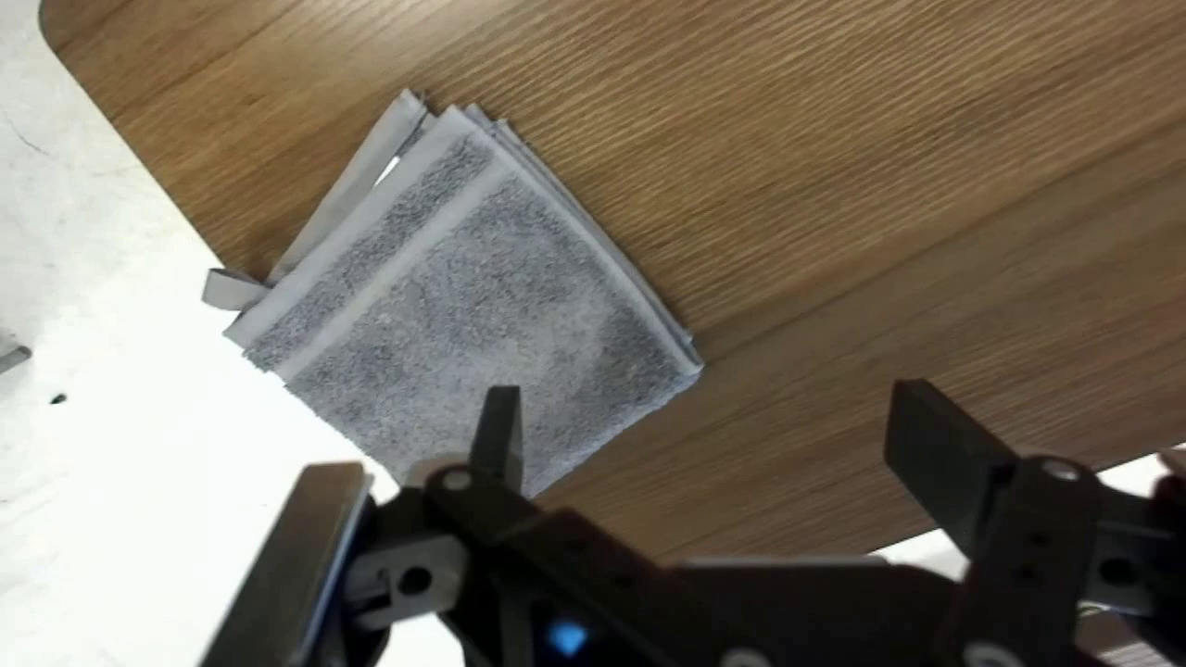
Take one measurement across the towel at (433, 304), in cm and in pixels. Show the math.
Real span ~ 16.1 cm
Endpoints: (350, 210), (576, 465)
Apparent span = sqrt((576 - 350)**2 + (465 - 210)**2) = 341 px
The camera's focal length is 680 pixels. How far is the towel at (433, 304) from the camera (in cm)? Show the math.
Distance = focal length * real span / apparent span = 680 * 16.1 / 341 = 32.1 cm
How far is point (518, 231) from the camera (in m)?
0.299
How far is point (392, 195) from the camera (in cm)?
30.2
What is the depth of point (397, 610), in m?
0.112
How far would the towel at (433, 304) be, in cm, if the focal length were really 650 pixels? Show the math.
Distance = focal length * real span / apparent span = 650 * 16.1 / 341 = 30.7 cm
